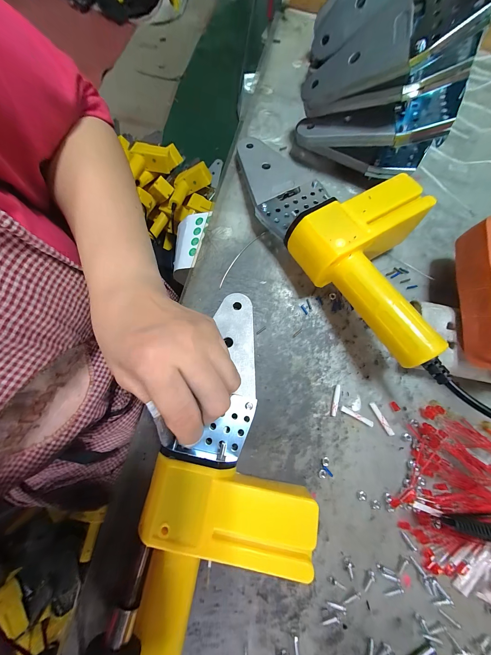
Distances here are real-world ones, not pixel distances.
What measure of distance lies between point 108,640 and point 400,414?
0.248 meters

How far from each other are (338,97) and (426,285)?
20.3 cm

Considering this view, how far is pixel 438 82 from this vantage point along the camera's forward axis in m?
0.184

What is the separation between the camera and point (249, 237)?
0.241 metres

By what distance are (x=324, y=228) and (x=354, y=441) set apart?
18.8 centimetres

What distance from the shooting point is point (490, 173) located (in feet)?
0.869

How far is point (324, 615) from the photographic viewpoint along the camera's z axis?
17.5 centimetres

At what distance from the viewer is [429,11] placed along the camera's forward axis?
0.600 ft

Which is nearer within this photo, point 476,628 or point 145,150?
point 476,628

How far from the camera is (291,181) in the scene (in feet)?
0.757

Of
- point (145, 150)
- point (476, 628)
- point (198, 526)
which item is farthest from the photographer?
point (145, 150)

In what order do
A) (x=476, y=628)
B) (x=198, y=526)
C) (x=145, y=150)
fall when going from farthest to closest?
(x=145, y=150) → (x=476, y=628) → (x=198, y=526)

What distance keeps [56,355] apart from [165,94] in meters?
1.734

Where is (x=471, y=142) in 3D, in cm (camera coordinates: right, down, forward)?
(28.3, -23.1, 28.2)

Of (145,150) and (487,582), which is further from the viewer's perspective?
(145,150)

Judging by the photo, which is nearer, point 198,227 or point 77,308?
point 77,308

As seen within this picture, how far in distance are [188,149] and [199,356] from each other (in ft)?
4.974

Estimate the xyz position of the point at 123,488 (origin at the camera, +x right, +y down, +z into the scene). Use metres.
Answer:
(-0.103, 0.136, 0.190)

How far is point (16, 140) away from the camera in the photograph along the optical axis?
0.149 metres

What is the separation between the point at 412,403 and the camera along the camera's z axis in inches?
8.30

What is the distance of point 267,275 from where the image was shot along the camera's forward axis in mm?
232

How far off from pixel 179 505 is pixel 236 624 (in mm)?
123

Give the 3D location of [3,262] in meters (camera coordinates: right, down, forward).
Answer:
(-0.150, -0.041, 0.140)
